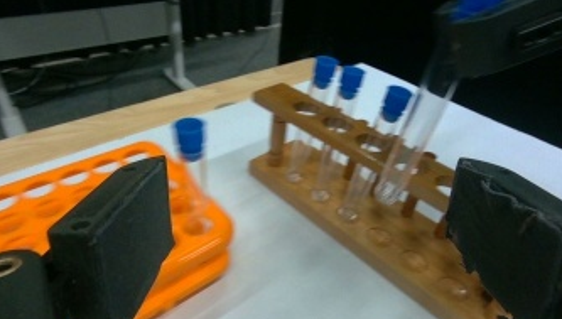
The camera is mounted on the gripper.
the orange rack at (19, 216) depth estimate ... 22.0cm
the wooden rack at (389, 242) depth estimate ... 27.4cm
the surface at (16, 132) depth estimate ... 138.0cm
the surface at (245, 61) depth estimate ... 218.3cm
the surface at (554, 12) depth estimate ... 13.3cm
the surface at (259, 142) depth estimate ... 39.4cm
